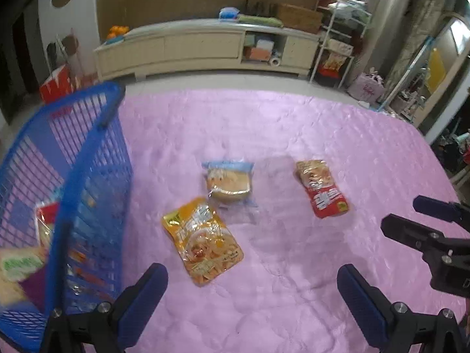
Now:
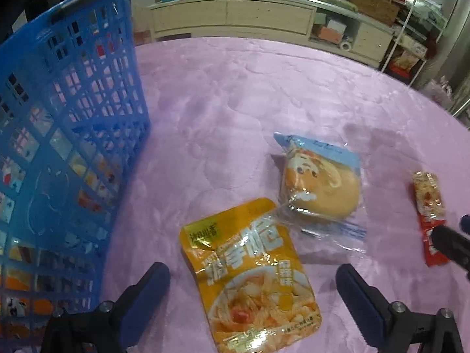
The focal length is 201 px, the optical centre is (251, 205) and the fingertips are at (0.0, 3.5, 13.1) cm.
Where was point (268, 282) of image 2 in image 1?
[208, 235]
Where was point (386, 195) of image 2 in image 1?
[277, 181]
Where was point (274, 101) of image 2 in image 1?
[201, 141]
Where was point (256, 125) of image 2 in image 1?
[193, 159]
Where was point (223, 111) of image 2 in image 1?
[172, 153]
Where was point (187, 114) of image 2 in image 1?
[152, 160]
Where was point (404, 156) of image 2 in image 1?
[295, 154]
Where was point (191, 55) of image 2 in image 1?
[145, 114]
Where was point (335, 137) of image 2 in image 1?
[241, 154]
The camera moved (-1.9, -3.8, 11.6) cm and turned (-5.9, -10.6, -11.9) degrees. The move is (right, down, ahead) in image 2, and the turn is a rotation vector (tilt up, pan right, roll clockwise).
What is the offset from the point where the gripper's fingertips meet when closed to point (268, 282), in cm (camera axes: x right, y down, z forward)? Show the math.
In image 1: (208, 235)
Lens distortion: small
Corrected for the turn = (208, 235) rotated by (5.9, 10.6, 11.9) degrees = (243, 208)
Disparity in y = 208 - 282 = -74 px
Pixels from centre = 208 - 205 = 3 px
Depth = (focal length * move down - pixels from centre * move ahead) / disparity = (201 * (-3.8) - 3 * 11.6) / (-74) = (-763.8 - 34.8) / (-74) = -798.6 / (-74) = 10.8 cm
Right of the camera ≈ 1.0 cm
Down from the camera ≈ 4.4 cm
Offset = (right, down, depth) - fingertips = (1.0, 4.4, 10.8) - (0.0, 3.5, 13.1) = (1.0, 0.9, -2.3) cm
Between the fingers? yes
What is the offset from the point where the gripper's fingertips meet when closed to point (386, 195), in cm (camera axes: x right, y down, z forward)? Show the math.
In image 1: (277, 181)
Lens distortion: too large to triangulate
Estimated depth ≈ 13.7 cm
Right of the camera ≈ 11.1 cm
Down from the camera ≈ -0.8 cm
Offset = (right, down, depth) - fingertips = (11.1, -0.8, 13.7) - (0.0, 3.5, 13.1) = (11.1, -4.3, 0.6) cm
Between the fingers? no
